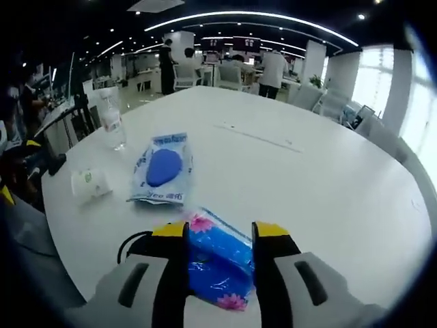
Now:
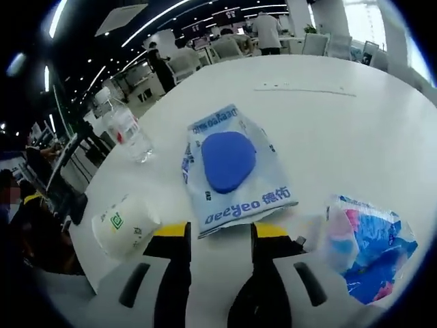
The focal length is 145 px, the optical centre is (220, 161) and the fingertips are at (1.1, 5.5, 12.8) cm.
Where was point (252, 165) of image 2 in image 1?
[173, 176]
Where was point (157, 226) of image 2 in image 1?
[109, 191]
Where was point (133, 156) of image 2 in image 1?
[110, 143]
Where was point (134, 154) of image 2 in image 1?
[111, 142]
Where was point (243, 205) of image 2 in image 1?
[154, 194]
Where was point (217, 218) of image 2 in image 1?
[139, 195]
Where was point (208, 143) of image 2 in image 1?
[158, 154]
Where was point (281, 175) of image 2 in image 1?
[185, 187]
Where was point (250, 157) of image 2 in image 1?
[175, 171]
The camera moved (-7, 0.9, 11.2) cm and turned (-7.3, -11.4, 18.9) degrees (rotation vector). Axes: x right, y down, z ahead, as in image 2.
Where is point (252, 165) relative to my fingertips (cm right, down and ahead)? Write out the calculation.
Match in image 1: (173, 176)
Lens distortion: too large to triangulate
Depth by eye ≈ 17.8 cm
Right of the camera = (x - centre x) × depth / focal length = (252 - 220) × 17.8 / 145 = 3.9 cm
Down from the camera = (y - centre y) × depth / focal length = (165 - 161) × 17.8 / 145 = 0.5 cm
Offset = (right, down, depth) - fingertips = (3.9, 0.5, 17.8) - (1.1, 5.5, 12.8) = (2.8, -5.0, 5.0) cm
Between the fingers? no
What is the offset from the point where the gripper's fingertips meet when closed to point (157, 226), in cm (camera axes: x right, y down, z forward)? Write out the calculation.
Match in image 1: (109, 191)
Lens distortion: too large to triangulate
Depth by eye ≈ 15.9 cm
Right of the camera ≈ -8.1 cm
Down from the camera ≈ 8.4 cm
Offset = (right, down, depth) - fingertips = (-8.1, 8.4, 15.9) - (1.1, 5.5, 12.8) = (-9.2, 2.9, 3.1) cm
Between the fingers? no
